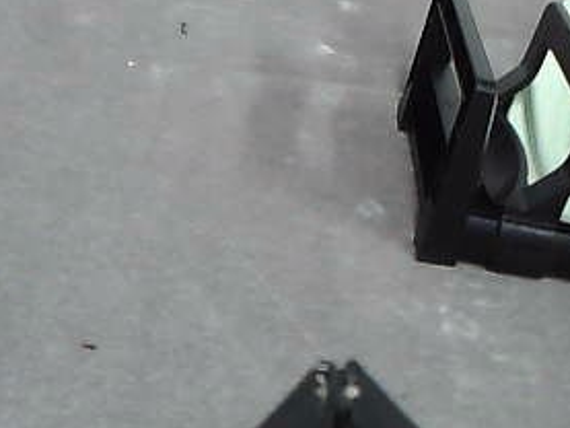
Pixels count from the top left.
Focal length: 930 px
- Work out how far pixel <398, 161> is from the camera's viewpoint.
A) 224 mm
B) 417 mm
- B)
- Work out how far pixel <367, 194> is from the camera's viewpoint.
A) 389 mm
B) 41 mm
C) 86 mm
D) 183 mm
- A)
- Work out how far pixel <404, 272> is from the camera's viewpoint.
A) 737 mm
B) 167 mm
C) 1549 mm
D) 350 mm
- D)
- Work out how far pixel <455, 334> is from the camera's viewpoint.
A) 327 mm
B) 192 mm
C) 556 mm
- A)
